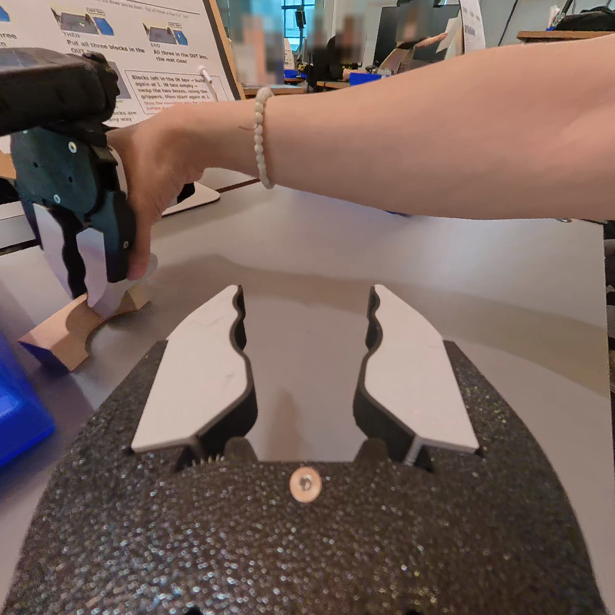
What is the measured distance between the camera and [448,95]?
15.2 cm

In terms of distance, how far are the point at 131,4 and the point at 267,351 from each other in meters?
0.436

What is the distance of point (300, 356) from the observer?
22.7 centimetres

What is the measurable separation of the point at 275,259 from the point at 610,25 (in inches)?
115.65

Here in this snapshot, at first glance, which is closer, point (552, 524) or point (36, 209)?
point (552, 524)

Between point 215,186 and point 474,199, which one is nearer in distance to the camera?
point 474,199

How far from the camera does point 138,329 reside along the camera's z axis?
0.791ft

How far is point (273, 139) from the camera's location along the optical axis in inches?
7.35

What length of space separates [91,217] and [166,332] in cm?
10.6

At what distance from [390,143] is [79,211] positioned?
0.215 metres

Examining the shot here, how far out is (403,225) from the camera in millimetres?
431

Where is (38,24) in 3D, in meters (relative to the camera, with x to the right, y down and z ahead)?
(-0.268, -0.282, 0.257)

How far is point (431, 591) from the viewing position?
38mm

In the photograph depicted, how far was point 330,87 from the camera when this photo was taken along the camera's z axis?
114.61 inches

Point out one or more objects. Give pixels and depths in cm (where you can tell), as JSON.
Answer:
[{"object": "forearm", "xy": [416, 139], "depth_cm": 16.3}, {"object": "instruction board", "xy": [133, 56], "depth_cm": 30.9}, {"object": "white stand", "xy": [196, 199]}]

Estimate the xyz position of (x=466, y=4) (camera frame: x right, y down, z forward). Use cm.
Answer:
(53.4, -101.8, 86.8)

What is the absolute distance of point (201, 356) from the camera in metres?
0.082

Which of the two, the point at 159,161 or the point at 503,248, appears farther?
the point at 503,248
